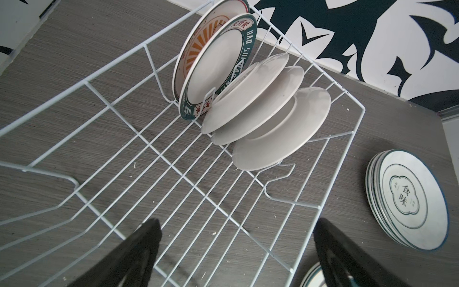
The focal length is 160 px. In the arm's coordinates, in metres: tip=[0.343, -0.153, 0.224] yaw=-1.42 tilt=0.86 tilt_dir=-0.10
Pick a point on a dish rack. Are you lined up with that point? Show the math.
Dish rack: pixel (166, 274)
Going straight down, the gripper lands at: (202, 211)
Gap right in the picture: about -0.049 m
Gap up in the picture: about -0.084 m
Picture right, in the arm's axes = (cos(yaw), sin(yaw)) = (cos(-1.42), sin(-1.42)) = (0.150, -0.989)
Picture up, in the arm's axes = (-sin(yaw), cos(yaw)) = (0.989, 0.150)
Move = gap right * picture right + gap up * picture up = -0.049 * (0.150, -0.989) + (-0.084) * (0.989, 0.150) = (-0.090, 0.036) m
Target = tip + move = (0.343, -0.153) + (-0.090, 0.036) = (0.253, -0.117) m
Distance to move = sqrt((-0.090)^2 + 0.036^2) = 0.097 m
Lined up (within 0.02 m)? 0.097 >= 0.02, so no
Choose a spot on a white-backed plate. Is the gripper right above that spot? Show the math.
White-backed plate: pixel (247, 86)
Going straight down, the gripper lands at: (202, 211)
Gap right in the picture: about 0.037 m
Gap up in the picture: about 0.147 m
Picture right, in the arm's axes = (cos(yaw), sin(yaw)) = (cos(-1.42), sin(-1.42)) = (0.150, -0.989)
Picture up, in the arm's axes = (-sin(yaw), cos(yaw)) = (0.989, 0.150)
Move = gap right * picture right + gap up * picture up = 0.037 * (0.150, -0.989) + 0.147 * (0.989, 0.150) = (0.151, -0.015) m
Target = tip + move = (0.343, -0.153) + (0.151, -0.015) = (0.494, -0.168) m
Distance to move = sqrt(0.151^2 + (-0.015)^2) = 0.152 m
Lined up (within 0.02 m)? 0.152 >= 0.02, so no
